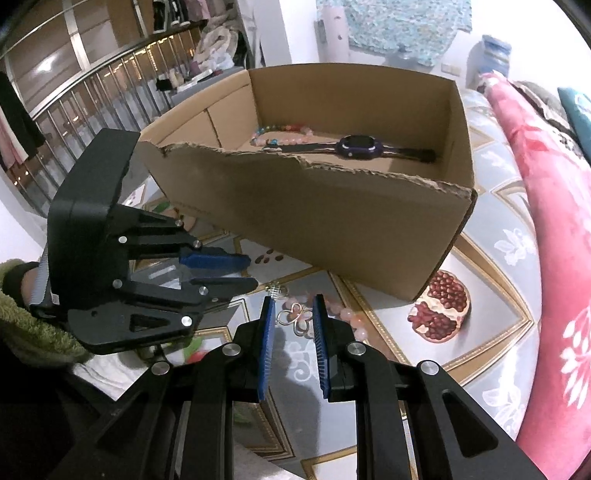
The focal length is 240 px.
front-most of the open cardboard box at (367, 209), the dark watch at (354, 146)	the open cardboard box
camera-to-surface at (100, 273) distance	0.11 m
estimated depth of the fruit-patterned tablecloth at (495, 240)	0.15 m
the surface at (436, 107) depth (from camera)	0.20 m
